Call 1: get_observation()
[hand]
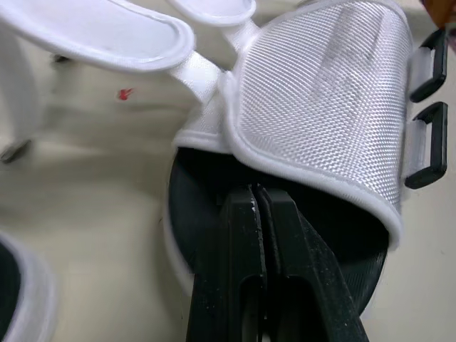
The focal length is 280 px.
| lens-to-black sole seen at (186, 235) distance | 0.105 metres |
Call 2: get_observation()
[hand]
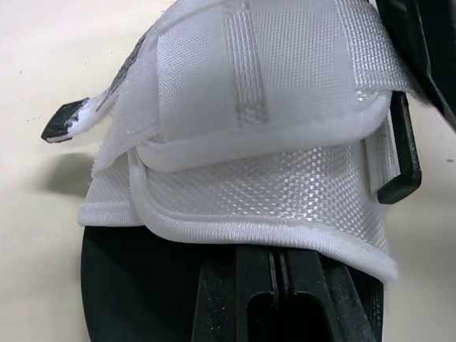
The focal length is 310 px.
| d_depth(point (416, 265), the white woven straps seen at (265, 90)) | 0.029 metres |
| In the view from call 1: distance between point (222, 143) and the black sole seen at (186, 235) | 0.037 metres |
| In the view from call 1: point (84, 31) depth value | 0.094 metres |
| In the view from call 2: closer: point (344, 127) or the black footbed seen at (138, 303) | Point (344, 127) |
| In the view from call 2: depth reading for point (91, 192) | 0.105 metres |
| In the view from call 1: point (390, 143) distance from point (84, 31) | 0.111 metres |
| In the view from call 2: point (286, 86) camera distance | 0.067 metres |
